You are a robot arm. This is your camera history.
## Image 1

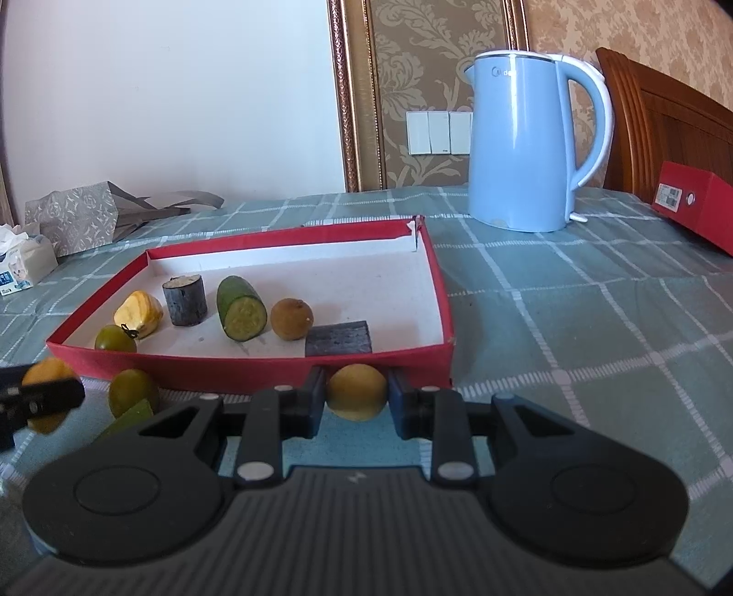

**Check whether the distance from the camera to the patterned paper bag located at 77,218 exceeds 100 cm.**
Nope.

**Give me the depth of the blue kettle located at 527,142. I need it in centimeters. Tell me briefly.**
It's about 35.6 cm away.

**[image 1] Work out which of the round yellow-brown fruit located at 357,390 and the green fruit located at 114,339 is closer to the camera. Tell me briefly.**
The round yellow-brown fruit.

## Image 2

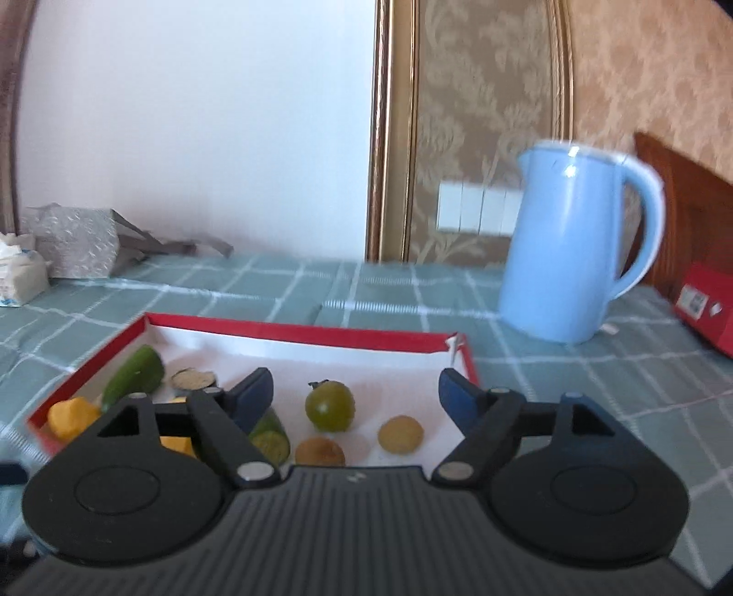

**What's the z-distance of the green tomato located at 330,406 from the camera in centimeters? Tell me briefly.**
Roughly 22.2 cm from the viewpoint.

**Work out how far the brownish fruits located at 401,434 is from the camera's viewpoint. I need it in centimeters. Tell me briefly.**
The depth is 20.7 cm.

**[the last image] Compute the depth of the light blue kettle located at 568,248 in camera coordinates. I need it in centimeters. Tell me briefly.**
Roughly 34.0 cm.

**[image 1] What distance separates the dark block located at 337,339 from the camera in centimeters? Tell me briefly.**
It's 18.2 cm away.

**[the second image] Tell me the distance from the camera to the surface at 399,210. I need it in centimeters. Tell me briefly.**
It's about 63.3 cm away.

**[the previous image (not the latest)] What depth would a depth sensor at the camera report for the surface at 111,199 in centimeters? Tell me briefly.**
49.3 cm.

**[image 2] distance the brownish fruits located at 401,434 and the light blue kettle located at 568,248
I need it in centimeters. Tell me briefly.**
Roughly 29.3 cm in a straight line.

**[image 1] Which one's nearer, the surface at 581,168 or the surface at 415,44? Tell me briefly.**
The nearer one is the surface at 581,168.

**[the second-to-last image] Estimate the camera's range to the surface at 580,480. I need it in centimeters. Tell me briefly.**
4.6 cm or so.

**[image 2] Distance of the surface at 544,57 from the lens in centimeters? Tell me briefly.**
50.2 cm, roughly.

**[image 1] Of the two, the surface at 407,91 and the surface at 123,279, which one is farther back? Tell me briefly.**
That's the surface at 407,91.

